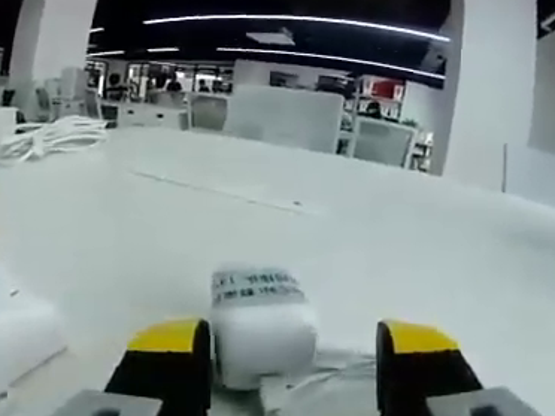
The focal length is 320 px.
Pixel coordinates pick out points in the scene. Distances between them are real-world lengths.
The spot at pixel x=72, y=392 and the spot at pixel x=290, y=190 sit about 36 centimeters from each other.
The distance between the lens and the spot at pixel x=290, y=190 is 42 centimeters.
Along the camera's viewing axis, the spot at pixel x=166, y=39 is 438 centimeters out.
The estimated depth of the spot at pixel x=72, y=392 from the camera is 8 centimeters.
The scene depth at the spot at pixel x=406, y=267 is 23 centimeters.
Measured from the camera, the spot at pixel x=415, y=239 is 30 centimeters away.
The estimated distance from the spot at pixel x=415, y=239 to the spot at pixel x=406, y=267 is 8 centimeters.
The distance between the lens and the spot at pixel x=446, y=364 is 7 centimeters.
